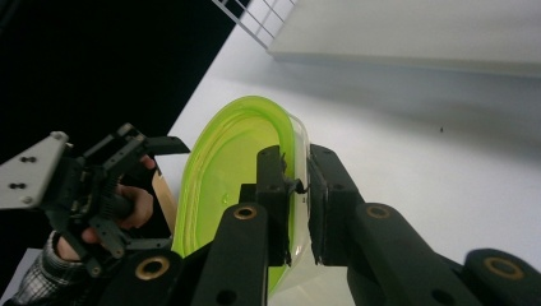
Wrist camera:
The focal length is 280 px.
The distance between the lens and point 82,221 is 248 mm.
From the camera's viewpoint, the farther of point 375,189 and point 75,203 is point 75,203.
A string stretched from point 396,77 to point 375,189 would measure 91 mm.
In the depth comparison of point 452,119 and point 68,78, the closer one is point 452,119.
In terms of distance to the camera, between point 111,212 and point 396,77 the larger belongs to point 111,212.
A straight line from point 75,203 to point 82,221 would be 17 mm long.
